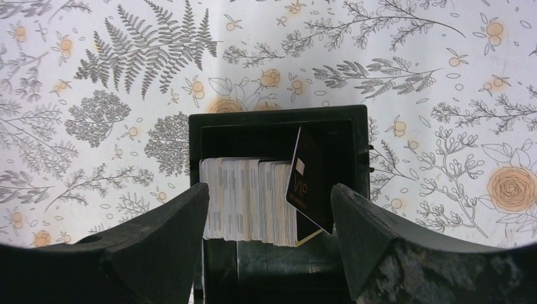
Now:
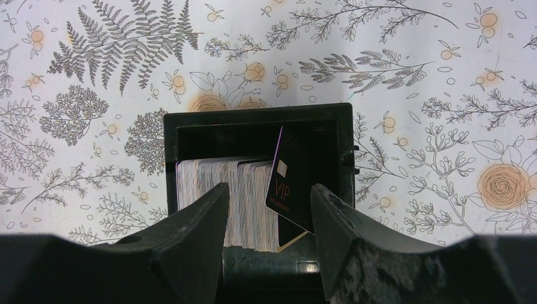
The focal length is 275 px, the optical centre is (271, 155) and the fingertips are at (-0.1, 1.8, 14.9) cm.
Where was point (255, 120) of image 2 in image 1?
[275, 121]
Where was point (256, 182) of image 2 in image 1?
[275, 179]
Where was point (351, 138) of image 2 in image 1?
[366, 137]
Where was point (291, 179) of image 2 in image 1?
[309, 177]
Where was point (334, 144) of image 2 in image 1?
[349, 144]
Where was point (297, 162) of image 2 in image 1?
[314, 161]
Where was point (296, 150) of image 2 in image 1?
[312, 150]
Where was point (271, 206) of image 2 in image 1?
[291, 202]
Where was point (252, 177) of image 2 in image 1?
[272, 175]
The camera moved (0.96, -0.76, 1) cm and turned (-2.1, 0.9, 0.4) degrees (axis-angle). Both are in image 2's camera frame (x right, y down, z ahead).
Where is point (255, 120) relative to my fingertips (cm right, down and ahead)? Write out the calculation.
In image 1: (275, 121)
Lens distortion: small
Without the rotation = (275, 121) rotated by (2.1, -0.9, -0.4) degrees = (270, 111)
Disparity in x = 270 − 255 = 15 px
Pixels from centre = 270 − 271 = -1 px
Depth = (focal length × move right − pixels from centre × move ahead) ÷ disparity = (275 × 0.96 − (-1) × 1) ÷ 15 = (264 − (-1)) ÷ 15 = 265 ÷ 15 = 17.7 cm
Right of the camera = (x − centre x) × depth ÷ focal length = (255 − 271) × 17.7 ÷ 275 = -1.0 cm
Down from the camera = (y − centre y) × depth ÷ focal length = (120 − 155) × 17.7 ÷ 275 = -2.3 cm
Offset = (right, down, depth) − fingertips = (-1.0, -2.3, 17.7) − (-0.1, 1.8, 14.9) = (-0.9, -4.1, 2.8) cm
Is that point where the fingertips would close? no
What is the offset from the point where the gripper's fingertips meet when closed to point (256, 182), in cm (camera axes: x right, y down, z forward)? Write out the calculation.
In image 1: (275, 179)
Lens distortion: small
Without the rotation = (275, 179) rotated by (2.1, -0.9, -0.4) degrees = (271, 169)
Disparity in x = 271 − 256 = 15 px
Pixels from centre = 271 − 271 = 0 px
Depth = (focal length × move right − pixels from centre × move ahead) ÷ disparity = (275 × 0.96 − 0 × 1) ÷ 15 = (264 − 0) ÷ 15 = 264 ÷ 15 = 17.6 cm
Right of the camera = (x − centre x) × depth ÷ focal length = (256 − 271) × 17.6 ÷ 275 = -1.0 cm
Down from the camera = (y − centre y) × depth ÷ focal length = (182 − 155) × 17.6 ÷ 275 = 1.7 cm
Offset = (right, down, depth) − fingertips = (-1.0, 1.7, 17.6) − (-0.1, 1.8, 14.9) = (-0.9, -0.1, 2.7) cm
Is that point where the fingertips would close? no
